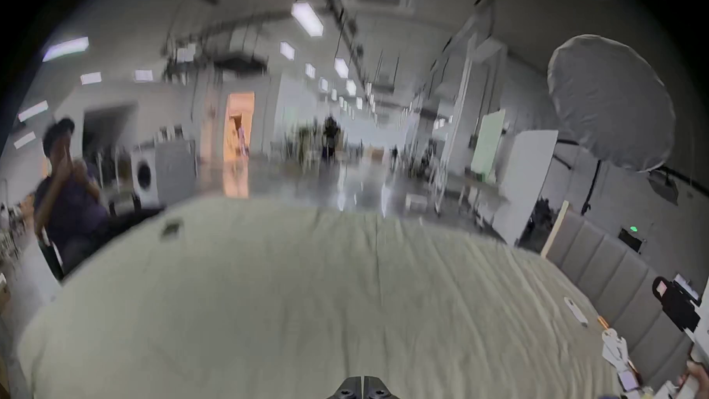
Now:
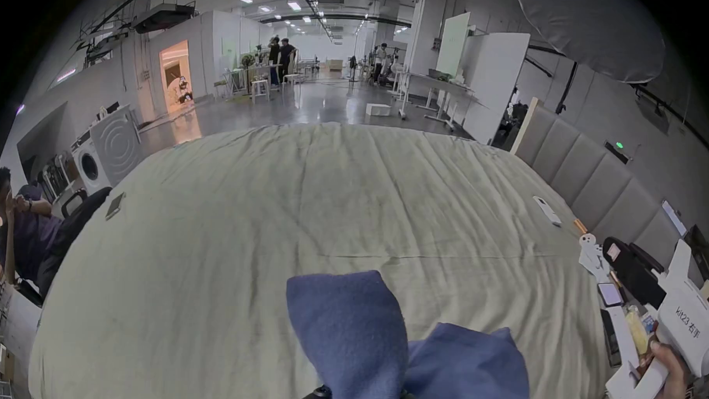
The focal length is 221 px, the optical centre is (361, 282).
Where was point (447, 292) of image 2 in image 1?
[508, 387]
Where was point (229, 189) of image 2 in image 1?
[305, 259]
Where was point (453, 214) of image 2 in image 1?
[505, 318]
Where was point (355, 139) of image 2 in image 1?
[415, 236]
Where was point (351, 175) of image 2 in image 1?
[420, 273]
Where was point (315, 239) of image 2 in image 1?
[399, 331]
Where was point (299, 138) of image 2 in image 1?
[365, 226]
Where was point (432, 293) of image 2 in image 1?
[498, 389]
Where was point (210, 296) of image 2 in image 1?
[295, 367]
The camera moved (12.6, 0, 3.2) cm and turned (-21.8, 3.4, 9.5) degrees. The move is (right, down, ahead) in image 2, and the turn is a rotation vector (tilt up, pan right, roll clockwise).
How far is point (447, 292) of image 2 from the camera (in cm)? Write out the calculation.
Match in image 1: (508, 387)
Lens distortion: too large to triangulate
Depth ≈ 33.5 cm
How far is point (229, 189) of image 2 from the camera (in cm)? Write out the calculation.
Match in image 1: (305, 259)
Lens distortion: too large to triangulate
Depth ≈ 44.0 cm
